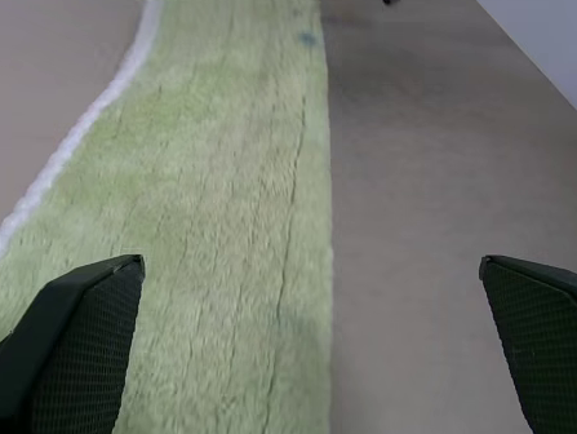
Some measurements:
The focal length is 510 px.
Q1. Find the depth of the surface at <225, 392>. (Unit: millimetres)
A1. 128 mm

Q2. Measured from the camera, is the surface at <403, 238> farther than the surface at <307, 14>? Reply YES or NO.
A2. NO

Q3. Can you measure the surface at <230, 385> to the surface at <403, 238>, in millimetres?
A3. 101 mm

